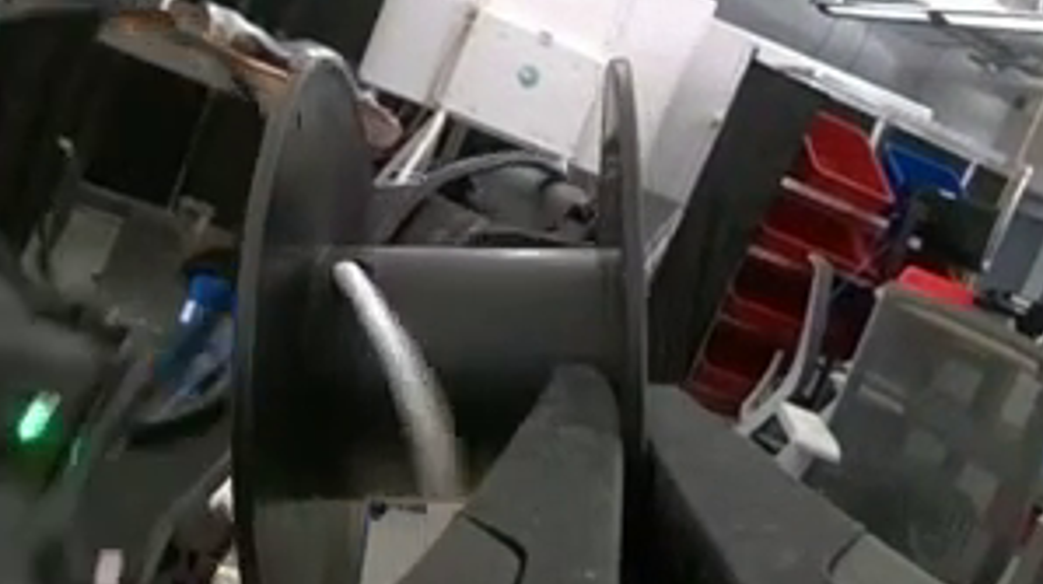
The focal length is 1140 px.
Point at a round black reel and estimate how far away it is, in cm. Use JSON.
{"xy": [516, 312], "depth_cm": 12.0}
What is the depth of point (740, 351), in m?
4.824
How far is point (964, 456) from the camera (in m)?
2.614
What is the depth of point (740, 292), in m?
4.794
